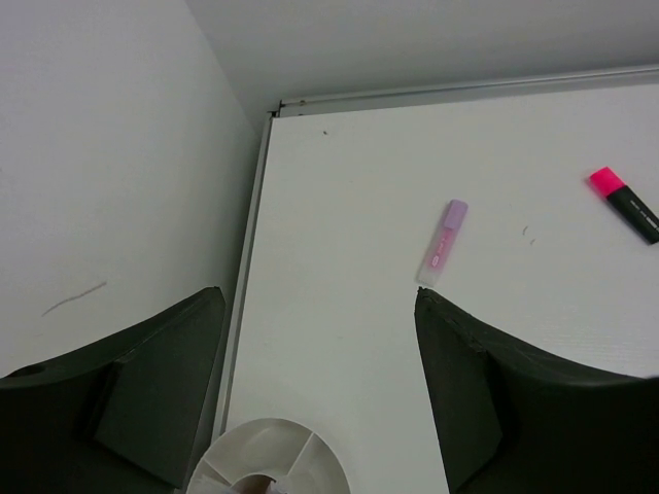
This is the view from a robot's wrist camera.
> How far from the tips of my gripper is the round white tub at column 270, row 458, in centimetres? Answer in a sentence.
The distance separating the round white tub at column 270, row 458 from the fingertips is 31.0 centimetres.
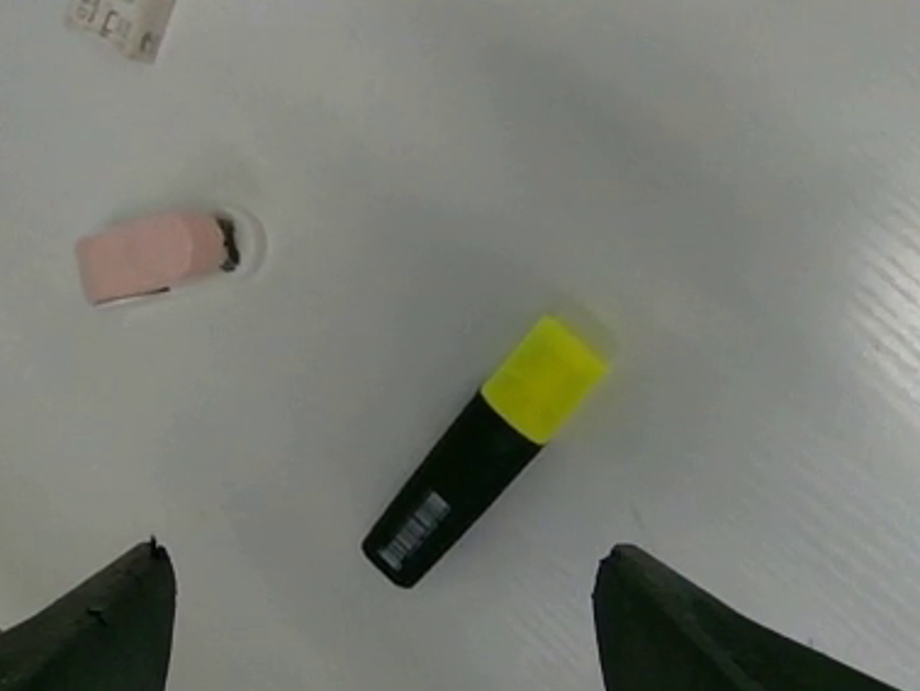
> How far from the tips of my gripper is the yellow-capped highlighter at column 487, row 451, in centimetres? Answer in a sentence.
The distance separating the yellow-capped highlighter at column 487, row 451 from the fingertips is 16.0 centimetres.
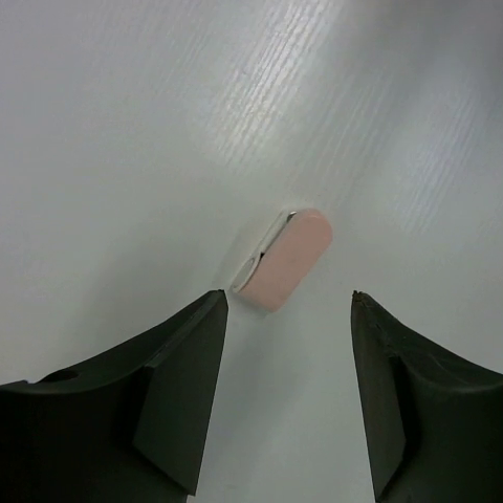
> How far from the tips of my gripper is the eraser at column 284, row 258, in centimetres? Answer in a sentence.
The distance separating the eraser at column 284, row 258 from the fingertips is 10.1 centimetres.
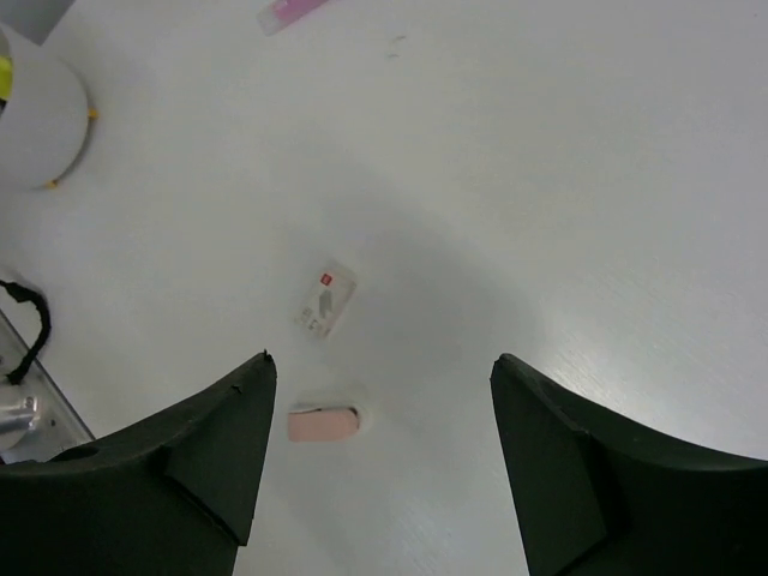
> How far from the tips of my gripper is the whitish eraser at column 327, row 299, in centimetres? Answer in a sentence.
The distance separating the whitish eraser at column 327, row 299 from the fingertips is 25.7 centimetres.
